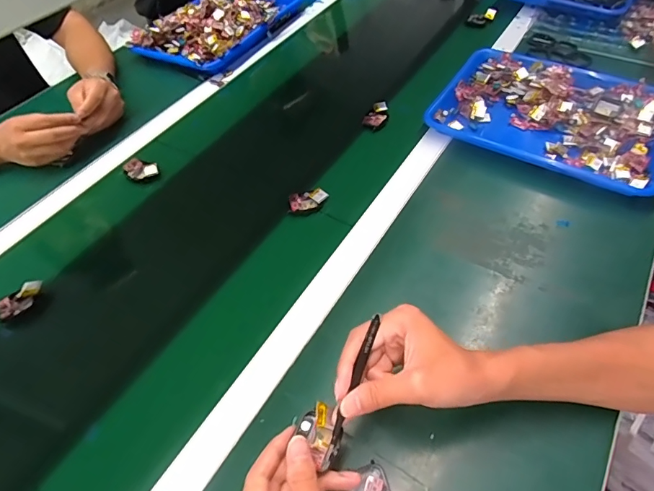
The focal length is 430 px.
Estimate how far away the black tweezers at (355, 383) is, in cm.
34.4
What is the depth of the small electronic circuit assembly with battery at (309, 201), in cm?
59.1
